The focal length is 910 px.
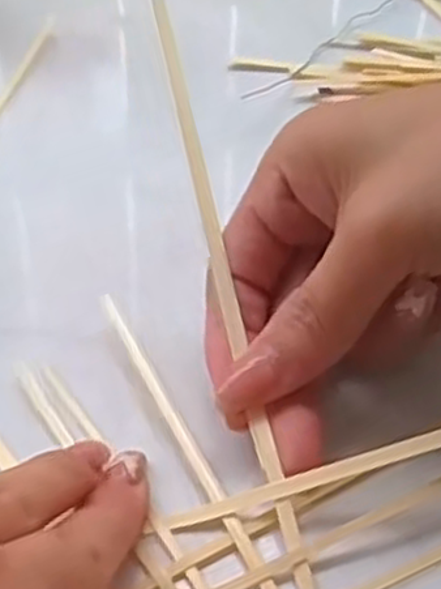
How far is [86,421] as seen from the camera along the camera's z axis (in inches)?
8.95

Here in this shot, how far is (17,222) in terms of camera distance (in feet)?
0.922

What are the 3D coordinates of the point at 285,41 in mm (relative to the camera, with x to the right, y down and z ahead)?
(27, -107, 374)

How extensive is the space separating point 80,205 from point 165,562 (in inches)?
4.88

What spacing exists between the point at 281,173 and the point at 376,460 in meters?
0.071

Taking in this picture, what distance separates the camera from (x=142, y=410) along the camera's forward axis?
0.231 m

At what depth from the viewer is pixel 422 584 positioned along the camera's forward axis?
199 millimetres

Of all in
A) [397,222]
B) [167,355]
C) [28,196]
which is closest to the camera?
[397,222]

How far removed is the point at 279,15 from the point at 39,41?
106 millimetres

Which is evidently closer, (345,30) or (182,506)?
(182,506)

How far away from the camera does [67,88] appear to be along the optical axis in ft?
1.083

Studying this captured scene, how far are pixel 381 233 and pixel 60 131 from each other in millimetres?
154

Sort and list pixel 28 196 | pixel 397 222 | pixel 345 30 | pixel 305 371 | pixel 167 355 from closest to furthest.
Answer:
pixel 397 222 < pixel 305 371 < pixel 167 355 < pixel 28 196 < pixel 345 30

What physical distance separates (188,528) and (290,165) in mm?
86

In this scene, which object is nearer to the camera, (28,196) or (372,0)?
(28,196)

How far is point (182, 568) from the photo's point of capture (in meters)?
0.199

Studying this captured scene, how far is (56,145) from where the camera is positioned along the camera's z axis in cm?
30.6

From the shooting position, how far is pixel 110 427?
0.742 feet

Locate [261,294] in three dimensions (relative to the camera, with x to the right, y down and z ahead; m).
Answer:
(0.011, 0.000, 0.233)

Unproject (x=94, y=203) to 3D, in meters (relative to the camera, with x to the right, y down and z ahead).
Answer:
(-0.039, -0.029, 0.287)

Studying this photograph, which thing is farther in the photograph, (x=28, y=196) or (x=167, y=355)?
(x=28, y=196)

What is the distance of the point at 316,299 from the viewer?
0.677ft
